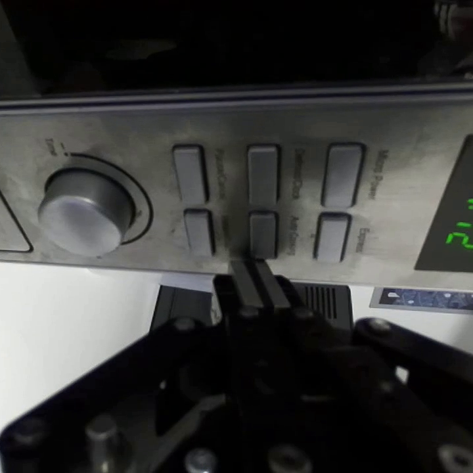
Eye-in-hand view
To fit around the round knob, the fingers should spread 3 cm.
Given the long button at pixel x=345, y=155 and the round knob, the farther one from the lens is the round knob.
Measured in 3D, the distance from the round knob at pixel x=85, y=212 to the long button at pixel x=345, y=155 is 8 cm.
